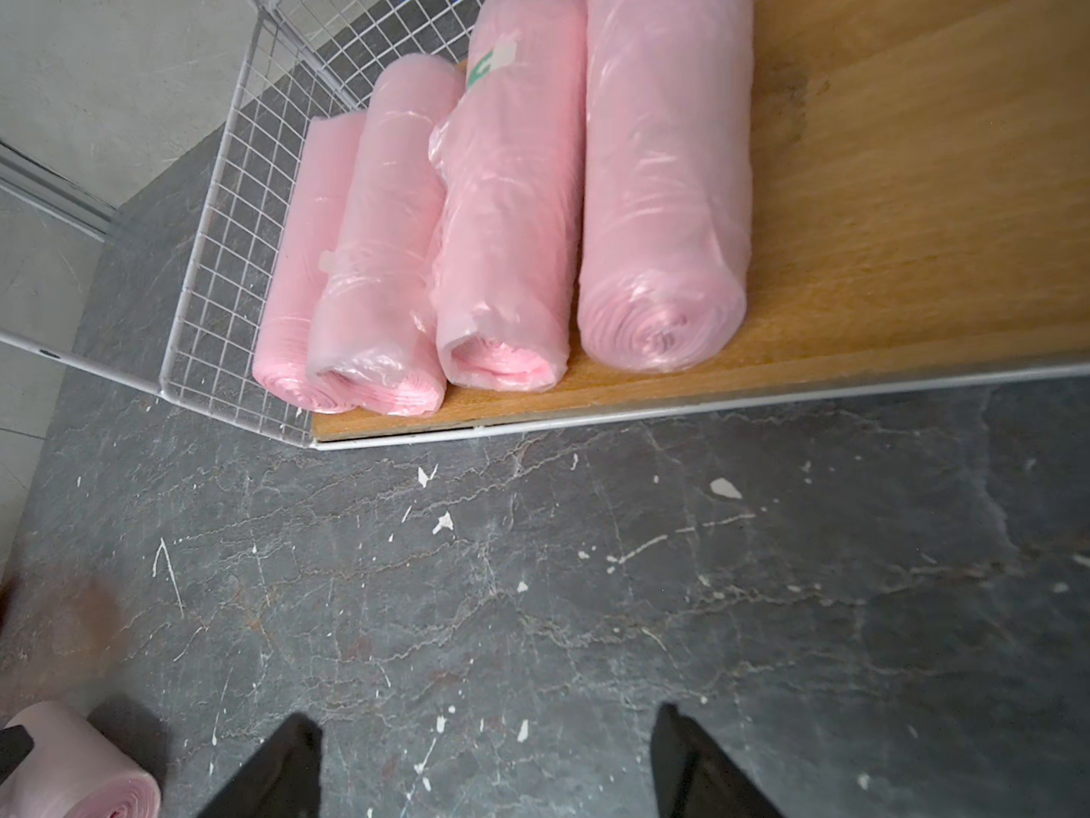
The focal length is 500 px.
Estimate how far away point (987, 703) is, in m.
0.11
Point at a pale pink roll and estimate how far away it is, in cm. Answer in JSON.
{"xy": [668, 54], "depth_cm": 13.6}
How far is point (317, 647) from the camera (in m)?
0.24
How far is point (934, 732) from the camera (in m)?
0.12
